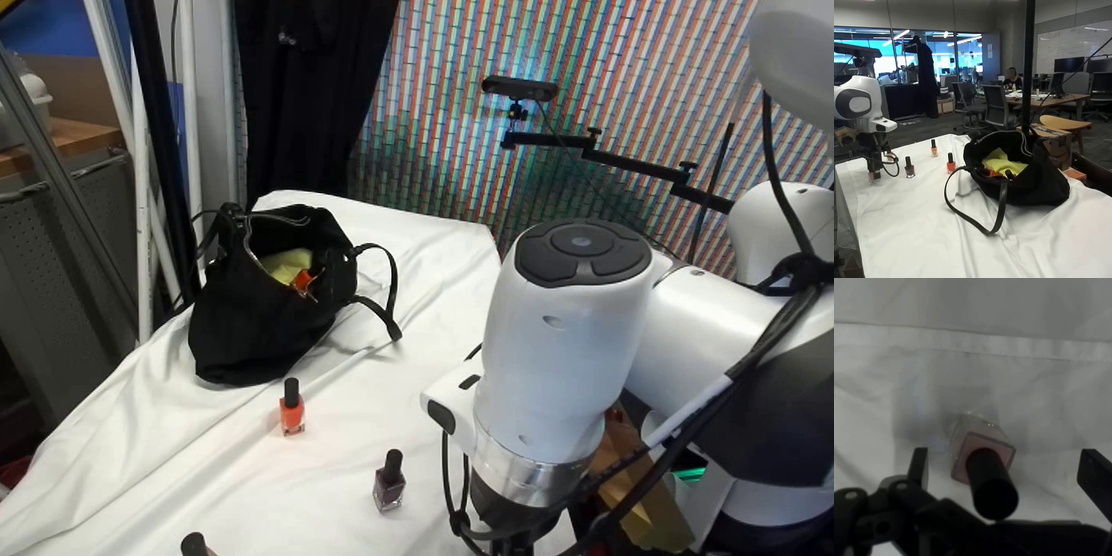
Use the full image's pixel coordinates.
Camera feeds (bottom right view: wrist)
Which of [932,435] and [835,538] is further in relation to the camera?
[932,435]

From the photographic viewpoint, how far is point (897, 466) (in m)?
0.182

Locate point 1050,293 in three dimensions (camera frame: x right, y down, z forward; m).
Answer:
(0.044, -0.072, 0.168)

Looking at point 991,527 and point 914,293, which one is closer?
point 991,527

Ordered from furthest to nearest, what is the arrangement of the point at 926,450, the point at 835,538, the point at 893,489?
the point at 926,450 → the point at 893,489 → the point at 835,538

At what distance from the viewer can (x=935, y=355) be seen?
0.554 ft

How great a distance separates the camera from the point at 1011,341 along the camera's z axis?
0.563ft

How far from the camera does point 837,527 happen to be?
8.7 centimetres

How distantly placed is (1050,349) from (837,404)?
0.134 metres

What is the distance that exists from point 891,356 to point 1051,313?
9.7 cm

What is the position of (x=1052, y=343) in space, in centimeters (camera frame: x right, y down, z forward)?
(4.7, -4.4, 17.4)

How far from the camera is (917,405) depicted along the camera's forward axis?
17.4cm

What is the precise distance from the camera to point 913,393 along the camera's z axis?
17.3 centimetres

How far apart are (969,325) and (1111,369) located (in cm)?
9.1

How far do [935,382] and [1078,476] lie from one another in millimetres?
99

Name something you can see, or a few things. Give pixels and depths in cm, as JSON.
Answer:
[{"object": "pink nail polish bottle", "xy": [965, 447], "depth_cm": 14.1}]

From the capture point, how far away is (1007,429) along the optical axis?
0.184m

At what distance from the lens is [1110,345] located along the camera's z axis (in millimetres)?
178
